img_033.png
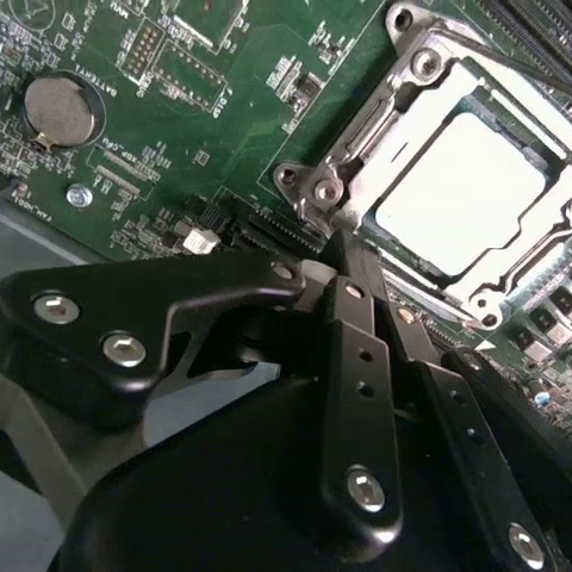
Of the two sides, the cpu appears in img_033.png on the right.
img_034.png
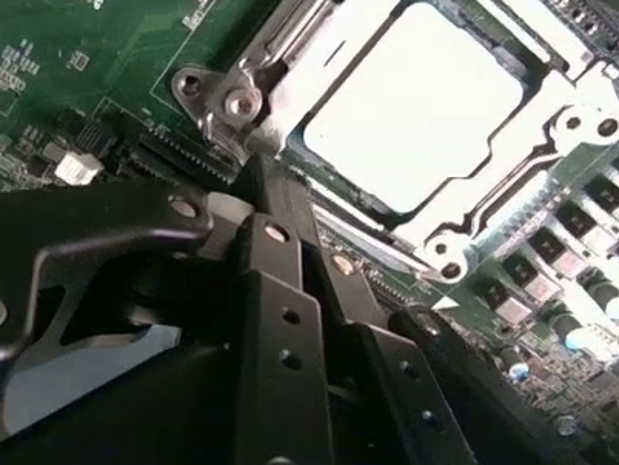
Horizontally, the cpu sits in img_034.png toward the right.
